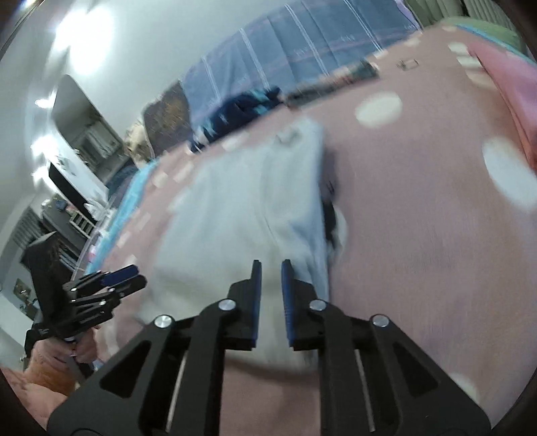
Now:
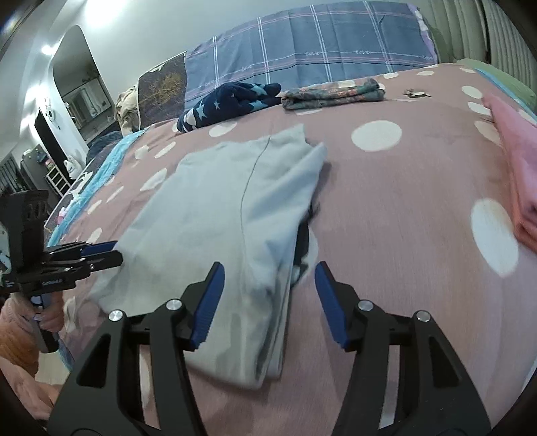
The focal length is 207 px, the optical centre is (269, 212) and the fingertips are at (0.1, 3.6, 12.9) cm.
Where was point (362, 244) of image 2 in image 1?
[388, 209]
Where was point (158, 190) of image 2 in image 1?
[183, 209]
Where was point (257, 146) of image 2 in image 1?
[268, 147]
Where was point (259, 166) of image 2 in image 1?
[272, 165]
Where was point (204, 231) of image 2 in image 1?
[235, 237]
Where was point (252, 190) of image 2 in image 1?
[270, 187]
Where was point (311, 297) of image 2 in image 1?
[348, 270]
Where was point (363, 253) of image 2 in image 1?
[391, 217]
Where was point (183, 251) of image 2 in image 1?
[217, 257]
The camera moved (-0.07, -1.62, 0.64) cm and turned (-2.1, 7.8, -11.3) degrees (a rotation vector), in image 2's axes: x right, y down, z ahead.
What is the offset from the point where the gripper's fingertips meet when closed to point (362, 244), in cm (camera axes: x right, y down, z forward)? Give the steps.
In image 1: (388, 209)
Lens distortion: large, but it has little effect on this depth
Corrected for the turn = (388, 209) rotated by (2.1, -7.8, 11.3) degrees = (352, 221)
Parallax in y = 221 - 244 = -23 px
Pixels from centre = 221 - 212 = 9 px
Depth = (focal length * move down - pixels from centre * move ahead) / parallax = (207 * (-1.62) - 9 * 0.64) / (-23) = (-335.34 - 5.76) / (-23) = -341.1 / (-23) = 14.8 cm
Right of the camera: about 7.3 cm
Down from the camera: about 2.5 cm
From the fingertips = (right, down, depth) - fingertips = (7.3, 2.5, 14.8) - (0.1, 3.6, 12.9) = (7.2, -1.1, 1.9) cm
Would closing now pinch that exact spot? no
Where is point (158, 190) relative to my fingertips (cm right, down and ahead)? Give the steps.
In image 1: (183, 209)
Lens distortion: too large to triangulate
Depth by eye: about 28.4 cm
Right of the camera: about -16.9 cm
Down from the camera: about -3.4 cm
From the fingertips = (right, down, depth) - fingertips = (-16.9, -3.4, 28.4) - (0.1, 3.6, 12.9) = (-17.0, -7.0, 15.5) cm
Would closing now pinch that exact spot? no
